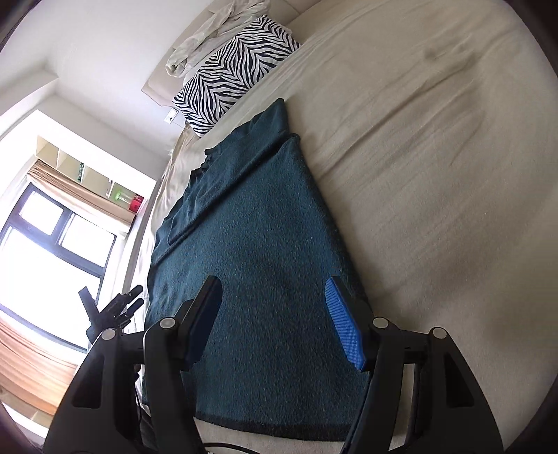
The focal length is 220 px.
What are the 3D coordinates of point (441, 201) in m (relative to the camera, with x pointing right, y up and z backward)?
(0.125, 0.018, -0.122)

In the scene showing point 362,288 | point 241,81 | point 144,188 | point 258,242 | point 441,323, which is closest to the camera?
point 441,323

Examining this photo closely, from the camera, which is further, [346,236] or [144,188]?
[144,188]

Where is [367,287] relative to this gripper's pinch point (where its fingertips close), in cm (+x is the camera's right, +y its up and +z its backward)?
(7.0, -0.9, -1.4)

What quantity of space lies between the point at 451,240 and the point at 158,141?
2.683m

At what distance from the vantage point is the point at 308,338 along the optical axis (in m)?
0.156

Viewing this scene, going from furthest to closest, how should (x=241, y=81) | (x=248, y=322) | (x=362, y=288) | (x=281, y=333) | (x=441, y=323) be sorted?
(x=241, y=81) > (x=248, y=322) > (x=281, y=333) > (x=362, y=288) > (x=441, y=323)

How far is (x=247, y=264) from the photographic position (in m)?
0.257

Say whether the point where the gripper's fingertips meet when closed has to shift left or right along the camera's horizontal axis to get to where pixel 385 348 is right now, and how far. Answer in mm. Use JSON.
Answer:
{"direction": "right", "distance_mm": 38}

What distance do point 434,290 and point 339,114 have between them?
0.241 metres

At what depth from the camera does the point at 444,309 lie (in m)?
0.094

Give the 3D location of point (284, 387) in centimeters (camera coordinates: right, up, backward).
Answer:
(1.1, -13.6, -14.5)

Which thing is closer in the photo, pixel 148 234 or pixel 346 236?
pixel 346 236

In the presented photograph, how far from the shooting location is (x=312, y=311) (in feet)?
0.544

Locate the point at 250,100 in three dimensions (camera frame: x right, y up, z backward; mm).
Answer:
(-69, 408, -617)

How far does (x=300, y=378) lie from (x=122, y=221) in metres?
2.916

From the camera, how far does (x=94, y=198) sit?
2085 millimetres

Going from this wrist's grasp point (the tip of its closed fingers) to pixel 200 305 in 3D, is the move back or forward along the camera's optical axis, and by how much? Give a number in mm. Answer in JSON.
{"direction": "back", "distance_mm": 43}

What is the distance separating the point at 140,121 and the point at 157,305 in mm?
2382

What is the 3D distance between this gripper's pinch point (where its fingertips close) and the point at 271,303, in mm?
82

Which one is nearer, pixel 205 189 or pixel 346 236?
pixel 346 236

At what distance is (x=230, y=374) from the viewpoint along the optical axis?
19.2 cm

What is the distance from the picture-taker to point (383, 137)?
7.27 inches

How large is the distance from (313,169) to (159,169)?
7.924 ft

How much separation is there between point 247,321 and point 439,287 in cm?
18.2

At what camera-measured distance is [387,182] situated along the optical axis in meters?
0.165

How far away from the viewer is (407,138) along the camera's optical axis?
16.2 cm
